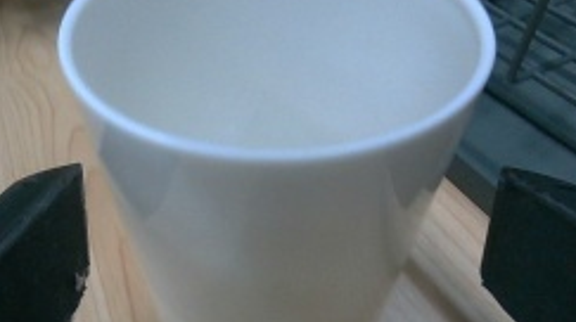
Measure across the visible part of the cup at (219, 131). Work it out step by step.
Real size ≈ 6.6 cm
Edges: (62, 61), (417, 220)
Size in pixels = √((417 − 62)² + (220 − 61)²) = 389 px
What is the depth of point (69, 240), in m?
0.09
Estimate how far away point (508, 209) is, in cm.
8.7
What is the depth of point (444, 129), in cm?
7.2
